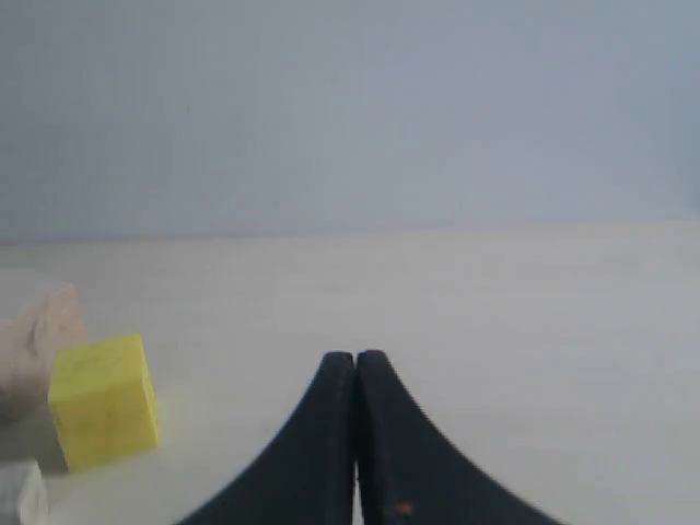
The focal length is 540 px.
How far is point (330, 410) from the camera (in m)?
0.09
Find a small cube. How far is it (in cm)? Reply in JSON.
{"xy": [23, 492], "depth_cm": 31.8}
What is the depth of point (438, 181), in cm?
68.2
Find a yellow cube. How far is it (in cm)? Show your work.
Location: (101, 393)
Endpoints: (88, 345), (115, 458)
Size in pixels = sqrt((115 - 88)**2 + (458 - 345)**2) = 116 px
Physical size ~ 8.3 cm
Depth = focal length * physical size / size in pixels = 540 * 8.3 / 116 = 38.6 cm
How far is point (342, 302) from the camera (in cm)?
55.6
